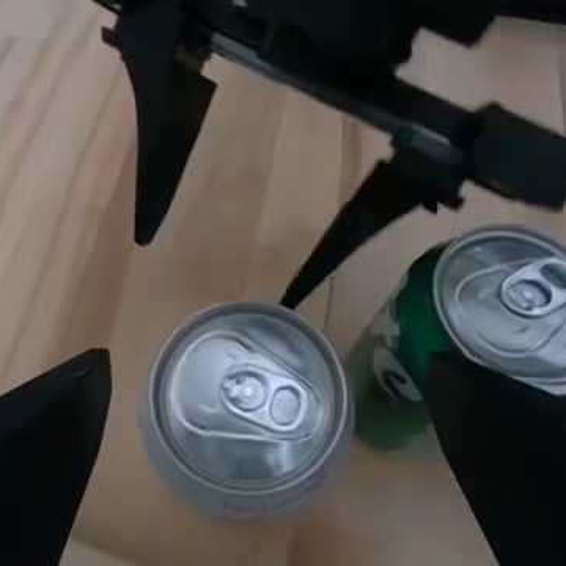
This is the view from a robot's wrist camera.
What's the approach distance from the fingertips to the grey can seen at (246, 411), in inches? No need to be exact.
Still 1 in.
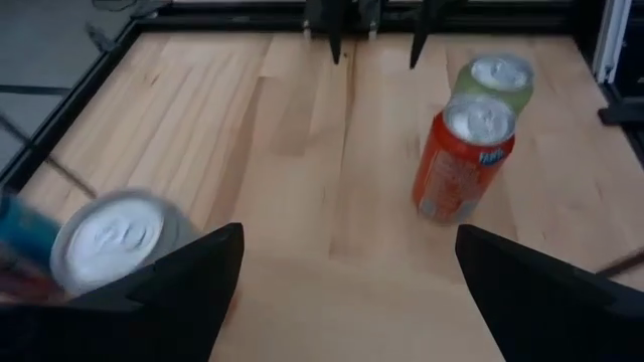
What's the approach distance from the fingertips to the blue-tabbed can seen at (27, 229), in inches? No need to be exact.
Still 2 in.
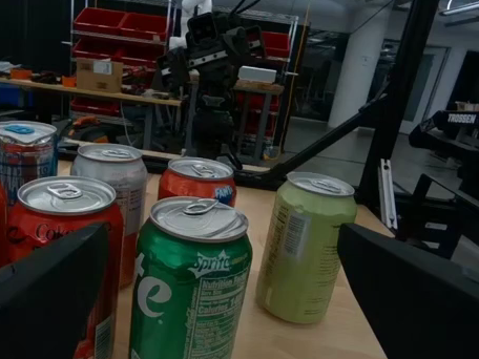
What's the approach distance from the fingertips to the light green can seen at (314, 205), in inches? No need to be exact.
Still 6 in.
